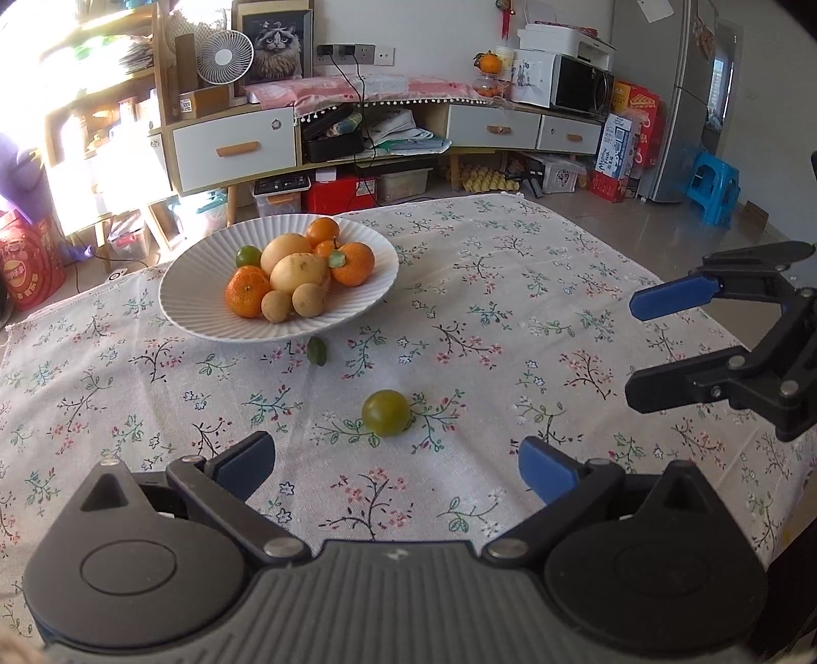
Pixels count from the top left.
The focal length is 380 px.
If a robot cleared objects in order of distance from the camera, farthest first, would the fan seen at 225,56 be cleared before the green round fruit seen at 387,413?
yes
A lid slides in horizontally and hides the fan only after hiding the green round fruit seen at 387,413. From which side of the image does it enter: left or right?
right
If this image were a map with north pointing down, which of the green round fruit seen at 387,413 or the fan would lie further north?
the green round fruit
If someone pokes the right side of the fan from the camera's perspective, does it slide farther or closer with respect to the green round fruit seen at 387,413?
farther
Stretching a string straight from the camera to each, which of the fan or the green round fruit seen at 387,413 needs more string?
the fan
